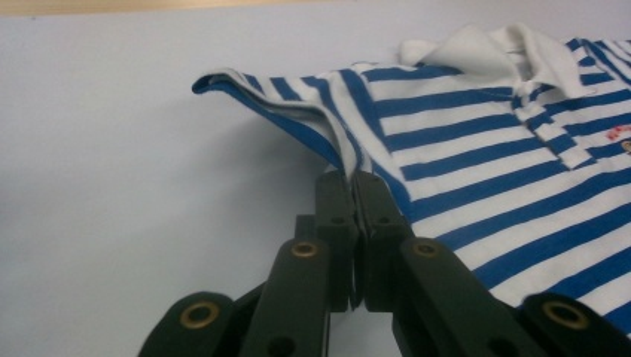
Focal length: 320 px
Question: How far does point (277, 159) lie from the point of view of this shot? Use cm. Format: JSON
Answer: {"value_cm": 15}

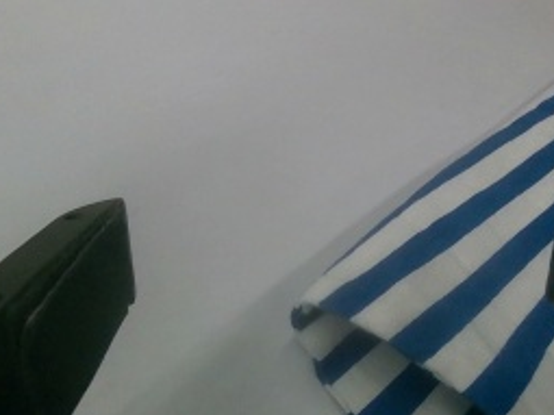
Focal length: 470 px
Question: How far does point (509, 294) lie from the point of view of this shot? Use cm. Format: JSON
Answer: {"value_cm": 15}

